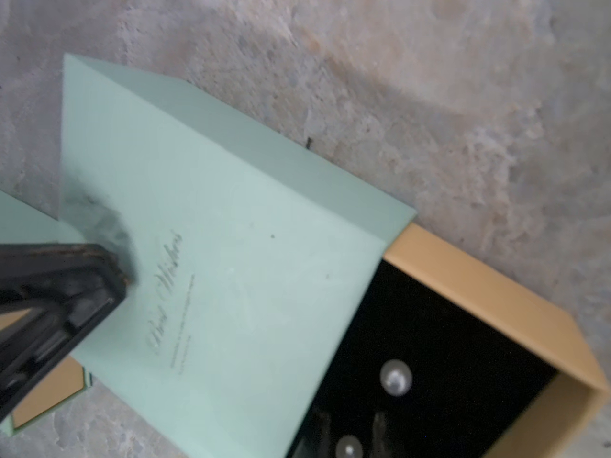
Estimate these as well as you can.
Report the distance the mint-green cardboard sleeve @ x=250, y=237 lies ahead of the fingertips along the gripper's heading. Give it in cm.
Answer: 0.7cm more.
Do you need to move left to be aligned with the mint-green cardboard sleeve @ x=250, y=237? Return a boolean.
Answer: true
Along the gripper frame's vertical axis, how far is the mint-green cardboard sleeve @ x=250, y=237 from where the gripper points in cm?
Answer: Target offset 5.6cm up.
